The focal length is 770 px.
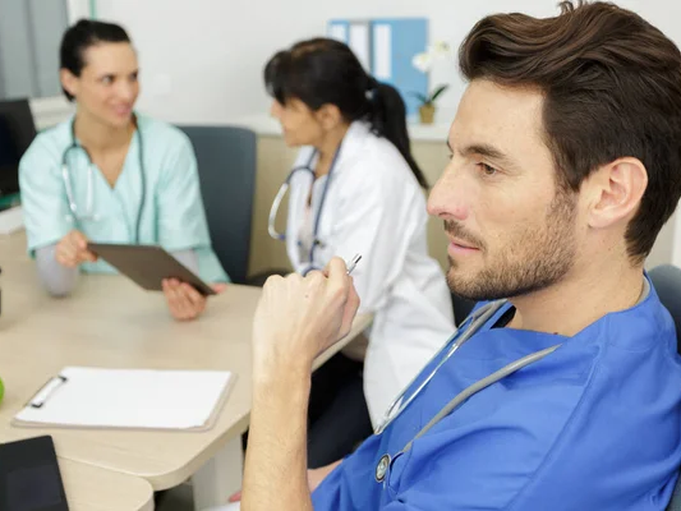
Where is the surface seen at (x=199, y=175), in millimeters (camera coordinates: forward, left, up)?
(2330, 427, 243)

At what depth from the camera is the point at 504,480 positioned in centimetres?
75

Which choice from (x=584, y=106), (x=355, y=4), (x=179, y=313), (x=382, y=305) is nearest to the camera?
(x=584, y=106)

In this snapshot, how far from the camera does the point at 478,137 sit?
903 mm

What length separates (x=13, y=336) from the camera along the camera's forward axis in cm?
151

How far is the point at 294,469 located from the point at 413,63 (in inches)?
102

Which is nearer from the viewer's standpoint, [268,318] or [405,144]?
[268,318]

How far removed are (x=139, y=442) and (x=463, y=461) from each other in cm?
54

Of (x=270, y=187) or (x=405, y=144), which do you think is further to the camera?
(x=270, y=187)

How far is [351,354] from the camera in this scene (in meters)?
1.95

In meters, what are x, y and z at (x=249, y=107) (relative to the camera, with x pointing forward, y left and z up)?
(3.47, 0.41, 0.67)

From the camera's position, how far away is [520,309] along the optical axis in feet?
3.19

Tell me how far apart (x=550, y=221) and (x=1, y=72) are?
2.34 metres

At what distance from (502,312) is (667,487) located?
1.19ft

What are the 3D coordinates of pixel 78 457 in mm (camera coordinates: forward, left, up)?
(1082, 370, -286)

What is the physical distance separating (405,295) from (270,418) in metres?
1.02

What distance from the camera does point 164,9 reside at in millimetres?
2968

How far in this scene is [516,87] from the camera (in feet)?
2.90

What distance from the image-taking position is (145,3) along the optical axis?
2.89 meters

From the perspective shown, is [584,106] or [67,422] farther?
[67,422]

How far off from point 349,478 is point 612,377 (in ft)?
1.44

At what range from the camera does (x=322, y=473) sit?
138cm

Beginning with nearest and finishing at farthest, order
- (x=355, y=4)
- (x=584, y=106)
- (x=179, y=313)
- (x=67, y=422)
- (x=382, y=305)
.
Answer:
(x=584, y=106), (x=67, y=422), (x=179, y=313), (x=382, y=305), (x=355, y=4)
